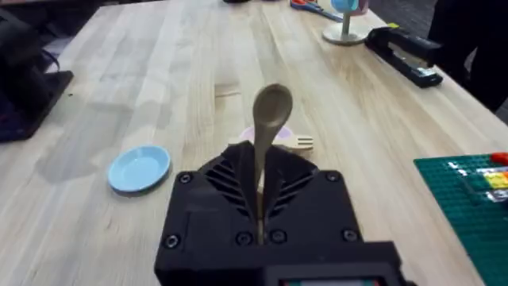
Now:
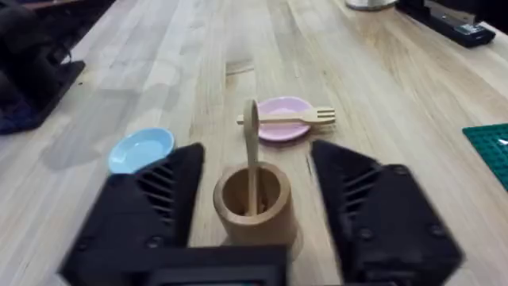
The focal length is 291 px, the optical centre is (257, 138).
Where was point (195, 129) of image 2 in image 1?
[188, 149]
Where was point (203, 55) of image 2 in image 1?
[192, 75]
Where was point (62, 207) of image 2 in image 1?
[64, 219]
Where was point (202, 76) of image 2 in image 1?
[192, 96]
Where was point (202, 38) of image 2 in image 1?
[191, 57]
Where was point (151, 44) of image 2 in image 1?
[140, 59]
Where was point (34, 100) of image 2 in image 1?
[25, 110]
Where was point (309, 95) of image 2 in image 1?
[290, 122]
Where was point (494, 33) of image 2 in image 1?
[442, 77]
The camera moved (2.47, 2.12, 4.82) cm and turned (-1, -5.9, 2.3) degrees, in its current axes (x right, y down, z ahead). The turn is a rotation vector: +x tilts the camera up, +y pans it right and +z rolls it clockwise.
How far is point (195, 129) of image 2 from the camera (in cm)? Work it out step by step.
Match in image 1: (188, 149)
Lens distortion: small
With the camera's turn undone = (188, 149) rotated by (1, 5.9, -2.3) degrees = (219, 146)
Parallax in x = 219 - 195 = 24 px
Pixels from centre = 219 - 257 = -38 px
Depth = (focal length * move right - pixels from centre * move ahead) / parallax = (291 * 2.47 - (-38) * 4.82) / 24 = (718.77 - (-183.16)) / 24 = 901.93 / 24 = 37.6 cm
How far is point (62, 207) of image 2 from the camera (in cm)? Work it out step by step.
Match in image 1: (64, 219)
Lens distortion: small
With the camera's turn undone = (64, 219) rotated by (1, 5.9, -2.3) degrees = (108, 216)
Parallax in x = 108 - 62 = 46 px
Pixels from centre = 108 - 257 = -149 px
Depth = (focal length * move right - pixels from centre * move ahead) / parallax = (291 * 2.47 - (-149) * 4.82) / 46 = (718.77 - (-718.18)) / 46 = 1436.95 / 46 = 31.2 cm
